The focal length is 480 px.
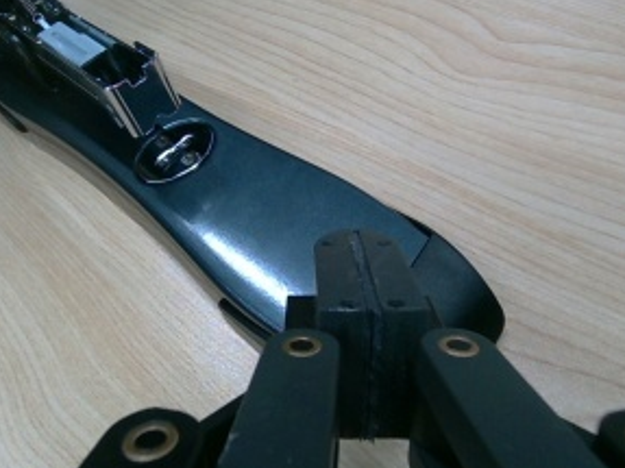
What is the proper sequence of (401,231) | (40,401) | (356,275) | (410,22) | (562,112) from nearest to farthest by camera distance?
(356,275)
(401,231)
(40,401)
(562,112)
(410,22)

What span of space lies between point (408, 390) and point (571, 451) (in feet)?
0.095

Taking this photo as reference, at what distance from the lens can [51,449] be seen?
0.392 feet

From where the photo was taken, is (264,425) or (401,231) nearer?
(264,425)

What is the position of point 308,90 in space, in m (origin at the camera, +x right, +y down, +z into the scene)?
(-0.002, -0.056, 0.184)

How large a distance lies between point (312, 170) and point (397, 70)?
69mm

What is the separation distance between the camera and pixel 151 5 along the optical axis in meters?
0.241

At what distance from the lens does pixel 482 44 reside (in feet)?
0.603

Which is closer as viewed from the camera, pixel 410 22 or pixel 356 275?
pixel 356 275

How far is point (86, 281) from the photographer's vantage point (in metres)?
0.148

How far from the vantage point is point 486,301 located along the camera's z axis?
0.323 ft

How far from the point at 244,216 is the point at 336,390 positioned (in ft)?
0.272

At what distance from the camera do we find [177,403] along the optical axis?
0.398 feet

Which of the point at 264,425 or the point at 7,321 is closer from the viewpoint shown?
the point at 264,425

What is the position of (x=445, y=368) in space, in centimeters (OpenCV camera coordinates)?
(1.8, 1.8, 6.4)

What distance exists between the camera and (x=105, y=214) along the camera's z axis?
0.535 feet

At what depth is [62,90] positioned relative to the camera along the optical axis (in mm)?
173

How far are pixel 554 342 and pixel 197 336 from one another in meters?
0.093

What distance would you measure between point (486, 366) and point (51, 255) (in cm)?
14.4

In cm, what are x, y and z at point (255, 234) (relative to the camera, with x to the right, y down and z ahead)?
(-1.6, 0.0, 13.2)

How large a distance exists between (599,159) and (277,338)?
125mm

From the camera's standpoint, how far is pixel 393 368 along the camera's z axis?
0.075m

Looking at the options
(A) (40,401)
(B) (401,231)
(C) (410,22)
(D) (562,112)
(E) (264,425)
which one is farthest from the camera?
(C) (410,22)
